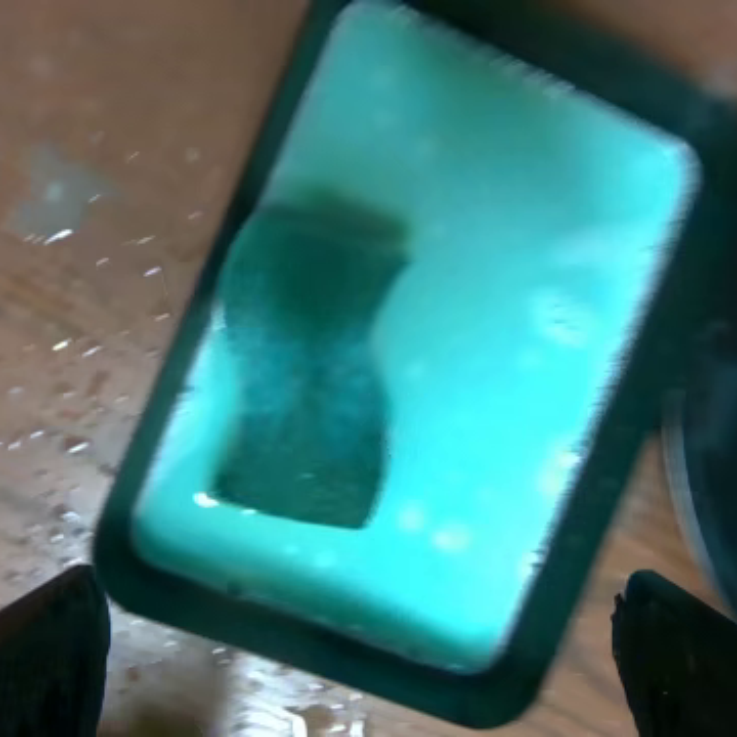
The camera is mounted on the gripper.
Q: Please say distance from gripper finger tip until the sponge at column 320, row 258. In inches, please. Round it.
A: Roughly 7 in
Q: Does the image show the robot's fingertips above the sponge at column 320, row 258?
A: No
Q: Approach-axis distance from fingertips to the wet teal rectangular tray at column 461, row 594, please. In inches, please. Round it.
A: Roughly 6 in
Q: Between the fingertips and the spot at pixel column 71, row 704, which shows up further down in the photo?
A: The spot at pixel column 71, row 704
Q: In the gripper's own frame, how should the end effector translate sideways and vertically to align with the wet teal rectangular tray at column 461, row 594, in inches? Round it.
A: 2 in to the right and 6 in down
